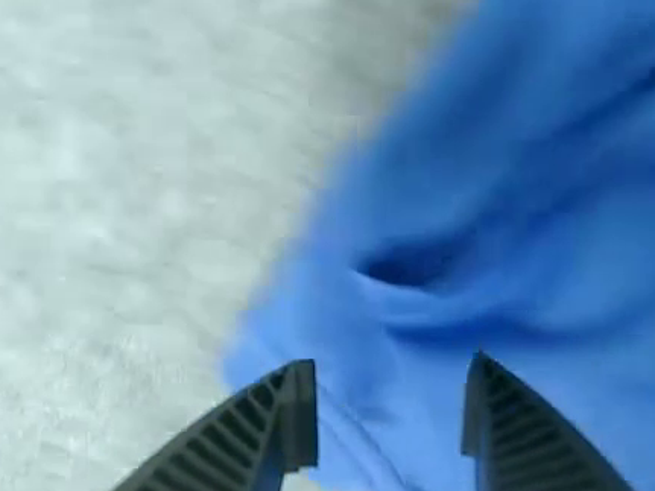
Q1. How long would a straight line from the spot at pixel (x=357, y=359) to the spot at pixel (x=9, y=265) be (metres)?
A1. The distance is about 0.152 metres.

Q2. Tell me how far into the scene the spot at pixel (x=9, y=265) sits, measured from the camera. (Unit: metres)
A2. Close to 0.270 metres.

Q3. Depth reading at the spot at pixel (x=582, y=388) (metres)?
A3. Roughly 0.181 metres from the viewpoint.

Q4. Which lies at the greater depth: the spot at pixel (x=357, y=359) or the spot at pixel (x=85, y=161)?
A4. That would be the spot at pixel (x=85, y=161).

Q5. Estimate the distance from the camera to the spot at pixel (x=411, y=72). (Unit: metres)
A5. Estimated at 0.205 metres.

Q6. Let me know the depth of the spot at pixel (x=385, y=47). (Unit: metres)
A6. I'd estimate 0.207 metres.

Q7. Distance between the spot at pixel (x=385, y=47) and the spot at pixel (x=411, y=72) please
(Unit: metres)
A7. I'd say 0.011 metres.

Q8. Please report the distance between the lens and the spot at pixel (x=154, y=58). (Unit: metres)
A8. Estimated at 0.239 metres.

